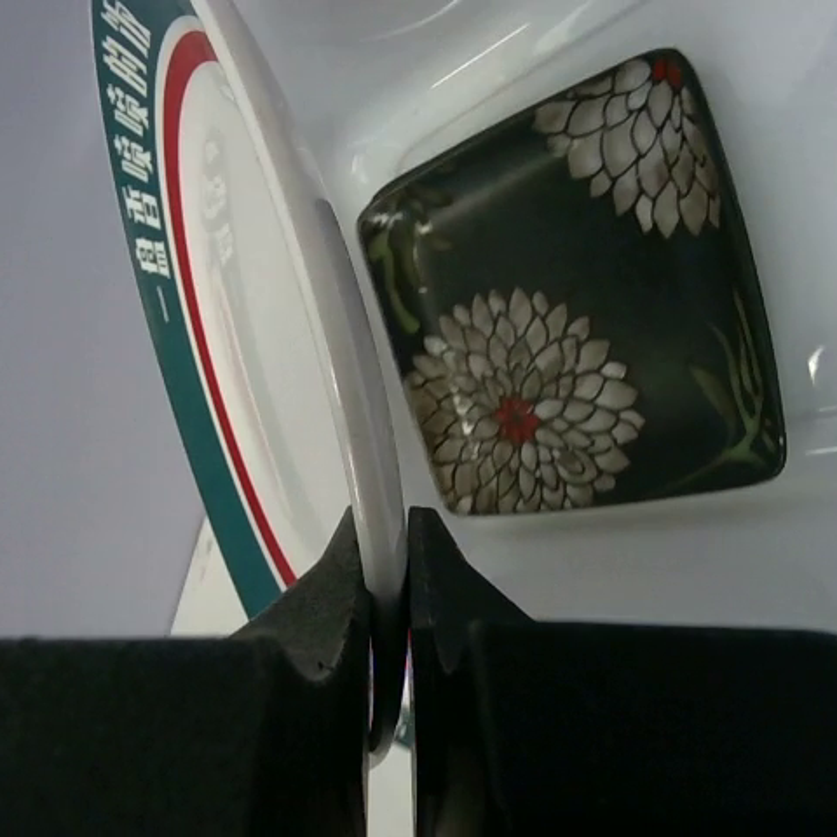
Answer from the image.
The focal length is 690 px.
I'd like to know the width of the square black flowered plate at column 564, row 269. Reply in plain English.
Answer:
For the square black flowered plate at column 564, row 269, the width is 19.0 centimetres.
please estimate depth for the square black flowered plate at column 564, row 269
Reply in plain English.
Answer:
Seen from the camera, the square black flowered plate at column 564, row 269 lies at a depth of 33.5 centimetres.
